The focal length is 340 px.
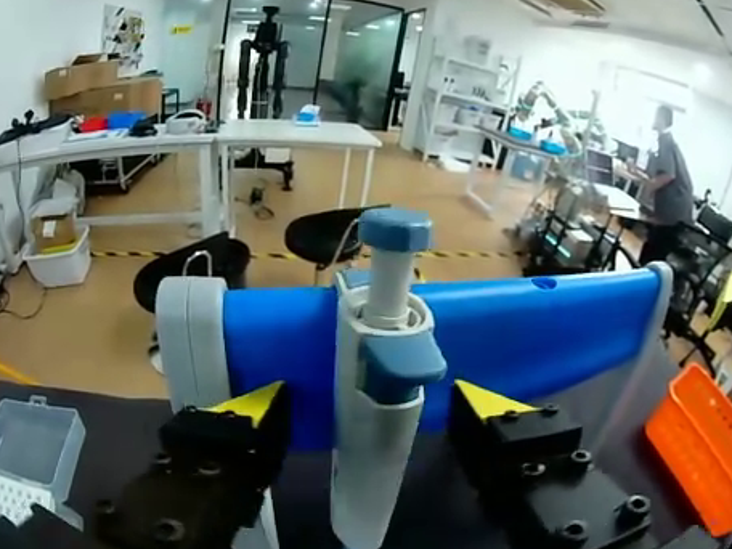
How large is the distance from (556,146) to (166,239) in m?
3.25

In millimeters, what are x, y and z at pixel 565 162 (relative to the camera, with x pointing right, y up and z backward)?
(1644, 900, -2348)

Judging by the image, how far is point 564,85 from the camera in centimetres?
417.2

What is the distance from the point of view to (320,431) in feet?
0.40

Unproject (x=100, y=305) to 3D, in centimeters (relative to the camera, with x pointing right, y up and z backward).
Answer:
(-135.5, -17.8, -135.0)

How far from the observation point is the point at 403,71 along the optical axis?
16.393 ft

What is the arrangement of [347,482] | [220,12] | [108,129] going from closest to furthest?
[347,482], [108,129], [220,12]

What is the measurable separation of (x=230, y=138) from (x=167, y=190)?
1.57m

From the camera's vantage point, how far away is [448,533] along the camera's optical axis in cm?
25.6

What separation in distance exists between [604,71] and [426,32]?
11.284ft

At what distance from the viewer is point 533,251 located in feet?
7.43

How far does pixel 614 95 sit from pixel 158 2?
302.54 inches

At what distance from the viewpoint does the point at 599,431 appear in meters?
0.22

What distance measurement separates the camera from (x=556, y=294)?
0.14 m

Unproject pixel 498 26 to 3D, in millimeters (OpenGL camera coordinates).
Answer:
(1849, 3427, -3548)

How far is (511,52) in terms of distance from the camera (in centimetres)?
377.7

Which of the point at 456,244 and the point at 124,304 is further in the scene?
the point at 456,244

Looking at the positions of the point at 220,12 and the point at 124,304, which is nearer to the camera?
the point at 124,304

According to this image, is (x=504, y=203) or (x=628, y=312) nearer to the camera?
(x=628, y=312)

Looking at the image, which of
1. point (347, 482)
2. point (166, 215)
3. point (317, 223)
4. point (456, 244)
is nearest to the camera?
point (347, 482)

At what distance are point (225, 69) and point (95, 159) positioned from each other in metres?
3.24

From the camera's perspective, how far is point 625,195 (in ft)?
5.93

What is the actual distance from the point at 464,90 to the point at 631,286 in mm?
4687
